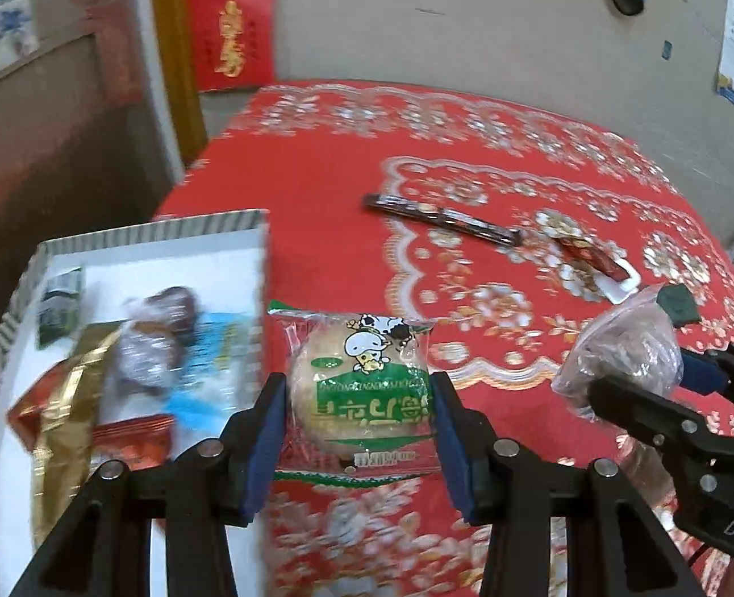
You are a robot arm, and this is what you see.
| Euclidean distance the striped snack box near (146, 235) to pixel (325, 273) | 5.9 in |
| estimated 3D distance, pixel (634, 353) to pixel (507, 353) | 4.8 in |
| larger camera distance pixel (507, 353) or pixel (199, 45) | Pixel (199, 45) |
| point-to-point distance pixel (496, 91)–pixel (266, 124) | 18.5 in |
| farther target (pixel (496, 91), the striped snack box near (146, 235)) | Pixel (496, 91) |
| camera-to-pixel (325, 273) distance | 10.4 in |
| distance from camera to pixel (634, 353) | 4.3 in |
